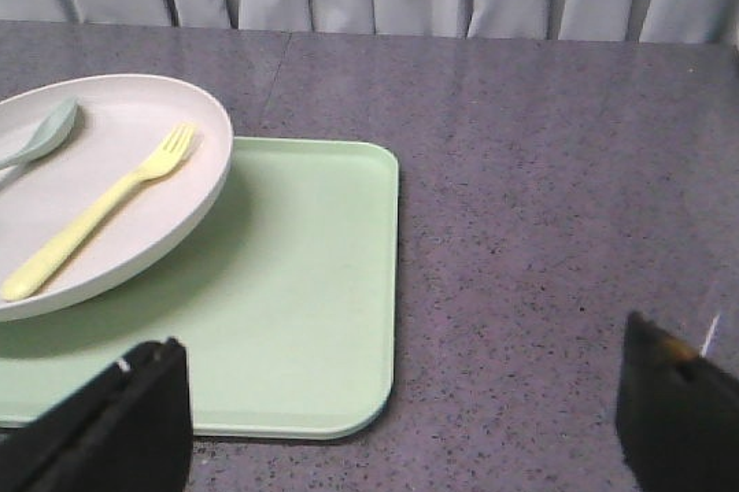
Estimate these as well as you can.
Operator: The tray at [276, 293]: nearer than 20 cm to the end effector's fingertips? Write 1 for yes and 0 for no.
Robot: 0
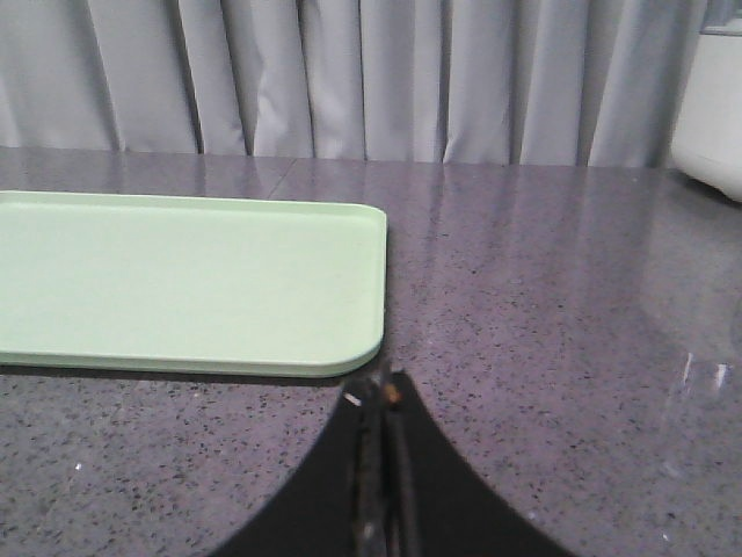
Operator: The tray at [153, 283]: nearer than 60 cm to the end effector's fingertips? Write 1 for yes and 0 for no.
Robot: 1
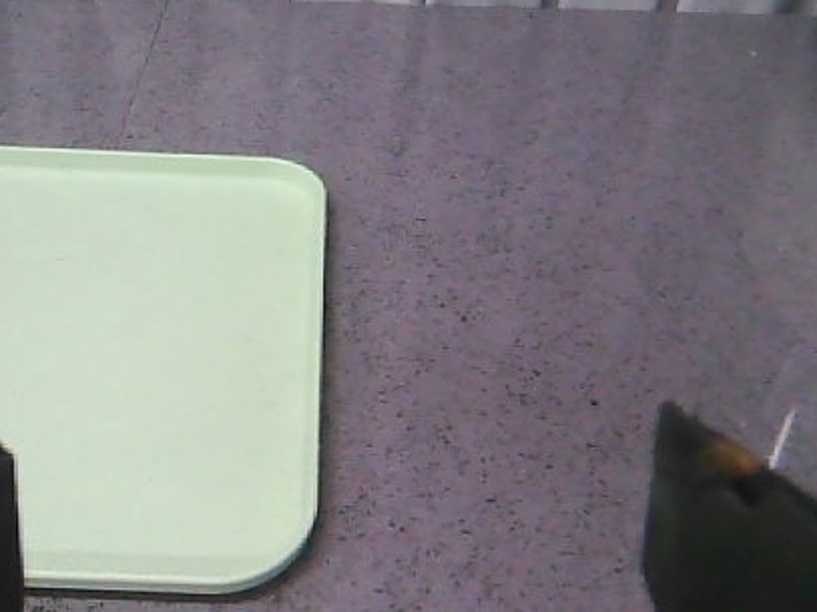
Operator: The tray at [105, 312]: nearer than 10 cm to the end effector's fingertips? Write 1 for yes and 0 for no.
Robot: 0
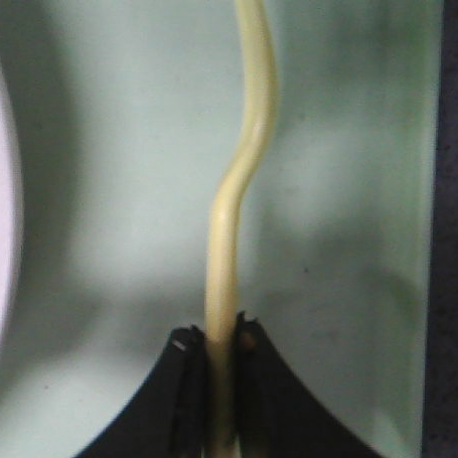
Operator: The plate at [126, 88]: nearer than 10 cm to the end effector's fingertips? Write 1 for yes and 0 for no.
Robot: 1
